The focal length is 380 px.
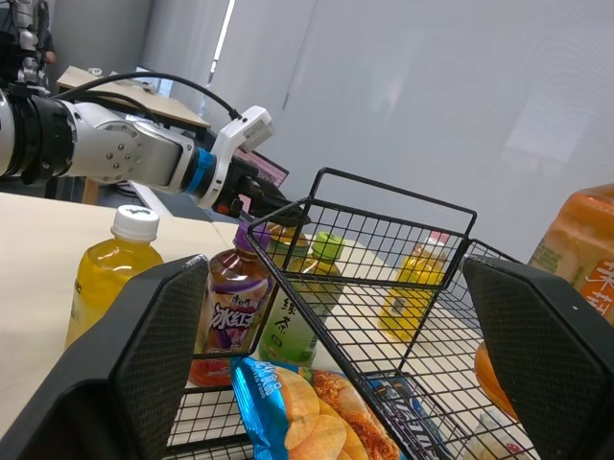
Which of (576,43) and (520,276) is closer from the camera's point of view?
(520,276)

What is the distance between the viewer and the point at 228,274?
1.030 ft

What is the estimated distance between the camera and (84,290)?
0.848 ft

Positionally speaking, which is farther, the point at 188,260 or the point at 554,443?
the point at 188,260

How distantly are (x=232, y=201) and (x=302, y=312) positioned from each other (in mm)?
235

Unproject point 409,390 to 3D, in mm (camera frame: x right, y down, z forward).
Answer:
(87, 137, 326)

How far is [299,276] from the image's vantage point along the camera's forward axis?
0.26 meters

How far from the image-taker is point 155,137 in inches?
13.10

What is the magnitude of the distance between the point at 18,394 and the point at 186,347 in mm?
287

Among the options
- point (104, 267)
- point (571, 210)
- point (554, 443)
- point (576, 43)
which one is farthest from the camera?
point (576, 43)

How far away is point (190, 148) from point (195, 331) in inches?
11.86

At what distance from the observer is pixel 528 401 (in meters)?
0.08

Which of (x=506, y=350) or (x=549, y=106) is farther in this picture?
(x=549, y=106)

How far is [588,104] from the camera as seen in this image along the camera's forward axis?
68.0 cm

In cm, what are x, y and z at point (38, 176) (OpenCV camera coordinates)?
(-20.5, -4.3, 28.1)

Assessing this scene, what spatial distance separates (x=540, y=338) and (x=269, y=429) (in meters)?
0.21

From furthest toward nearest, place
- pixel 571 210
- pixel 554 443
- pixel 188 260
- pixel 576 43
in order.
pixel 576 43, pixel 571 210, pixel 188 260, pixel 554 443

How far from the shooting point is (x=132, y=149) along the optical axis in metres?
0.32

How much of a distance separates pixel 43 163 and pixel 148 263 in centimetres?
11.0

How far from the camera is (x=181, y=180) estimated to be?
362 mm

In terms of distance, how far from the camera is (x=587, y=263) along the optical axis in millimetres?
171

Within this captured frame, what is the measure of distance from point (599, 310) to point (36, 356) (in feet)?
1.30

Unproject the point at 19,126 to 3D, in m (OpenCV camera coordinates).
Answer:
(-0.206, -0.076, 0.262)
